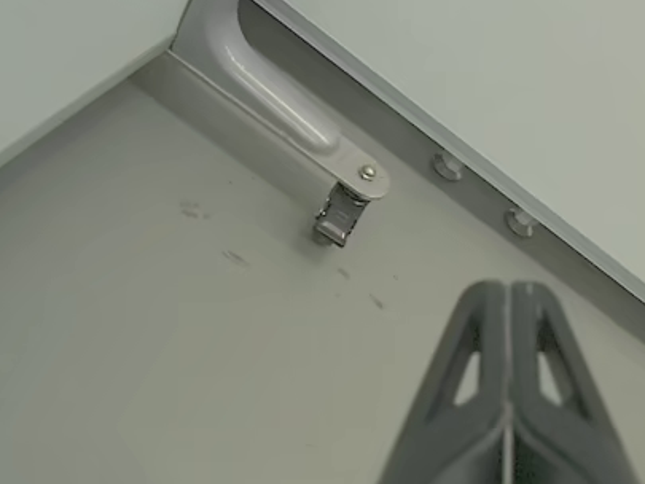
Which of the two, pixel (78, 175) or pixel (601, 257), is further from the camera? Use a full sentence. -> Of pixel (78, 175) and pixel (601, 257), the camera is farther from pixel (601, 257).
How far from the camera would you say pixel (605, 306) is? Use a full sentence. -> Seen from the camera, pixel (605, 306) lies at a depth of 33.0 inches.
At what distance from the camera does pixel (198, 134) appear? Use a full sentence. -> The distance from the camera to pixel (198, 134) is 28.3 inches.
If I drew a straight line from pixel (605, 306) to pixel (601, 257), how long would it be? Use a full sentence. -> The distance of pixel (605, 306) from pixel (601, 257) is about 4.0 inches.
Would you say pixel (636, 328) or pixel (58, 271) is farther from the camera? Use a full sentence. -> Between pixel (636, 328) and pixel (58, 271), the object deeper in the scene is pixel (636, 328).
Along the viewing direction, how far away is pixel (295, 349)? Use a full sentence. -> The range from the camera to pixel (295, 349) is 24.8 inches.
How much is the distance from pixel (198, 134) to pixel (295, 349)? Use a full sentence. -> Measured point to point, pixel (198, 134) and pixel (295, 349) are 8.5 inches apart.
